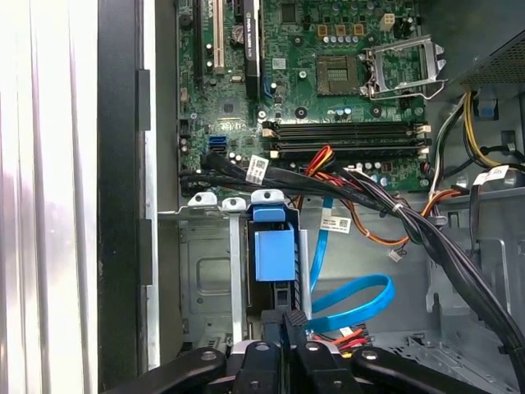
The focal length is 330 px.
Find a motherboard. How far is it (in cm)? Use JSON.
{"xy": [274, 71], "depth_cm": 32.3}
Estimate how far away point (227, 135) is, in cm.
31.5
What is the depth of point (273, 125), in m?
0.302
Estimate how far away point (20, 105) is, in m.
0.330
